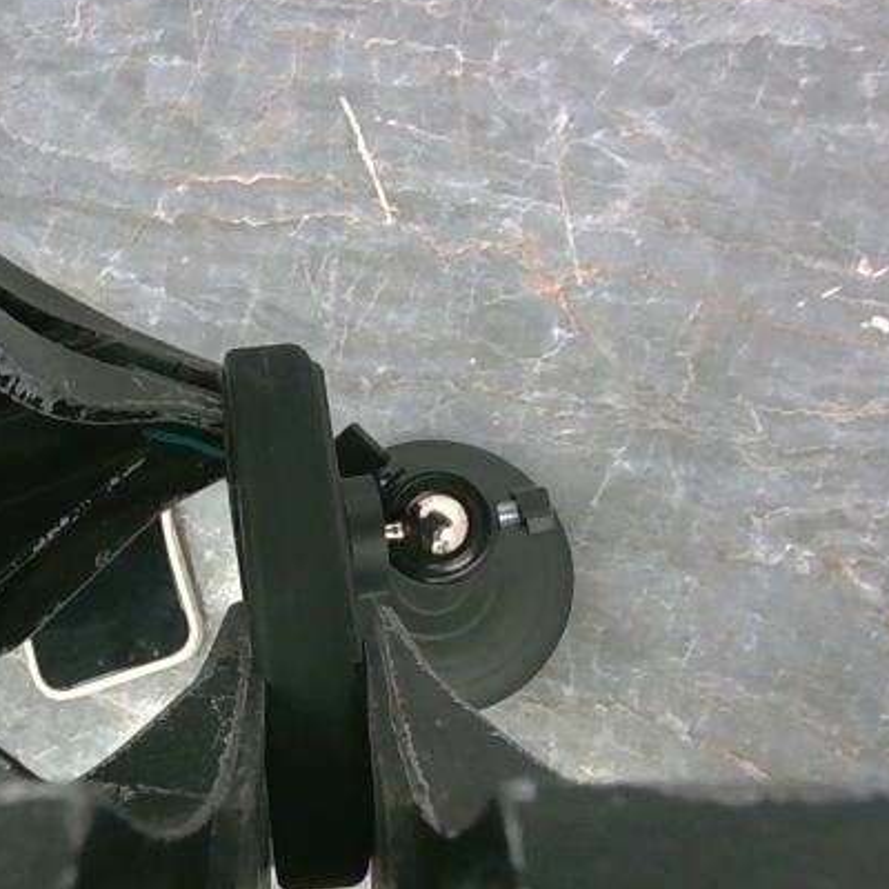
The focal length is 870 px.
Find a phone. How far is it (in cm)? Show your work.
Location: (130, 627)
Endpoints: (56, 698), (189, 574)
Apparent size = √((189 - 56)² + (698 - 574)²) = 182 px
Real size ≈ 7.7 cm
Distance from the camera = focal length · real size / apparent size = 870 · 7.7 / 182 = 36.8 cm
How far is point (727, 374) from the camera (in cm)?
36.1
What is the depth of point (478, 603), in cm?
34.6
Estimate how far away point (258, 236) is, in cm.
40.1
